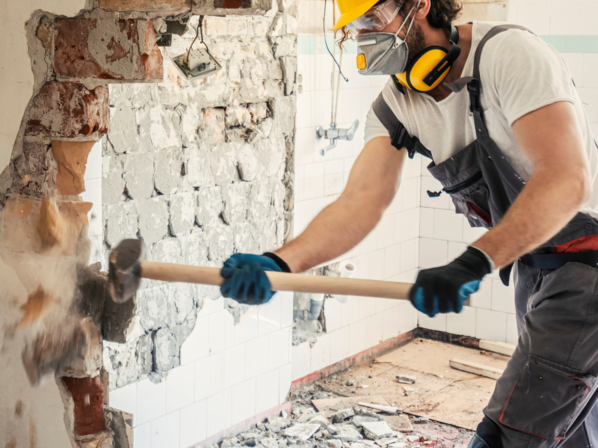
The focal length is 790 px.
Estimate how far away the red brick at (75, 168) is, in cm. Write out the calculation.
Edges: (72, 141), (72, 195)
Actual span ≈ 14.0 cm
Span in the image = 195 − 141 = 54 px
Distance = focal length × actual span ÷ span in the image = 790 × 14.0 ÷ 54 = 204.8 cm
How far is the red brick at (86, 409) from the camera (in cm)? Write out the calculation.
Edges: (81, 378), (94, 434)
Actual span ≈ 15.0 cm
Span in the image = √((94 − 81)² + (434 − 378)²) = 57 px
Distance = focal length × actual span ÷ span in the image = 790 × 15.0 ÷ 57 = 207.9 cm
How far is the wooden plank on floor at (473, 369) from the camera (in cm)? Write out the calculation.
Edges: (449, 363), (501, 374)
Actual span ≈ 30.4 cm
Span in the image = √((501 − 449)² + (374 − 363)²) = 53 px
Distance = focal length × actual span ÷ span in the image = 790 × 30.4 ÷ 53 = 453.1 cm
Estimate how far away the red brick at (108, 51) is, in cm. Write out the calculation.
Edges: (54, 49), (160, 51)
Actual span ≈ 26.1 cm
Span in the image = √((160 − 54)² + (51 − 49)²) = 106 px
Distance = focal length × actual span ÷ span in the image = 790 × 26.1 ÷ 106 = 194.5 cm
